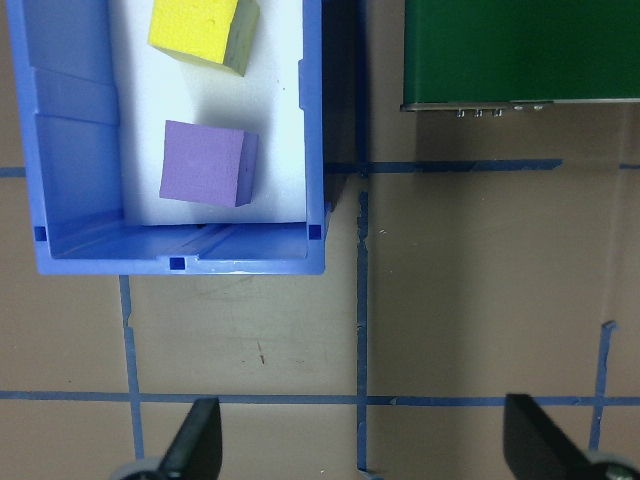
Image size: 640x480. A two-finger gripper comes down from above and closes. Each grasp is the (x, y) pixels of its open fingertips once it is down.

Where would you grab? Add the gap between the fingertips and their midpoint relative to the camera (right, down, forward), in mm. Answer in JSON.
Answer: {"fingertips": [[208, 214], [212, 111]], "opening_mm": 84, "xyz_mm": [-93, -63, 381]}

